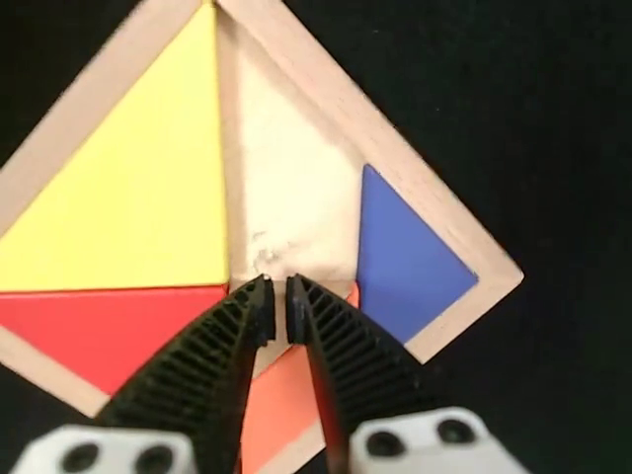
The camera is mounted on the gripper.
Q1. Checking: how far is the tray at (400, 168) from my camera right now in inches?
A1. 4.9

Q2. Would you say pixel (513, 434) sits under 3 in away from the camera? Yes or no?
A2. no

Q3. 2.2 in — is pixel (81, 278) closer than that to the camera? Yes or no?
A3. no

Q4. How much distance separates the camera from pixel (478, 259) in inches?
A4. 5.4

